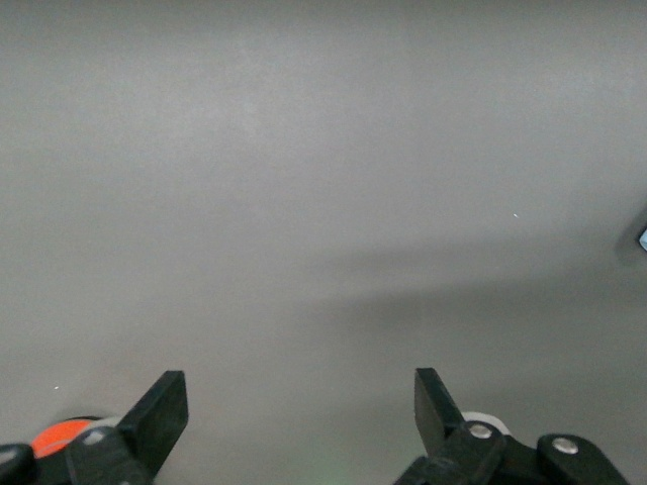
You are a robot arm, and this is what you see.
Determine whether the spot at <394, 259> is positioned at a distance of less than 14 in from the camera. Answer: Nope
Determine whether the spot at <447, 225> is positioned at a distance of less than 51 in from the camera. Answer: Yep
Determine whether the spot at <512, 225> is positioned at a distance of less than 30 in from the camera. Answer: Yep
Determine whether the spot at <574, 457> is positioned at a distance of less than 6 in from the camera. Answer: Yep
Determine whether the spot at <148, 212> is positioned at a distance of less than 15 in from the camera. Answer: Nope
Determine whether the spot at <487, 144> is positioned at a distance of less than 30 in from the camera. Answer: Yep
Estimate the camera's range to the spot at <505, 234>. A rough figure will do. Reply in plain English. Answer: In camera coordinates, the spot at <505, 234> has a depth of 22 in.
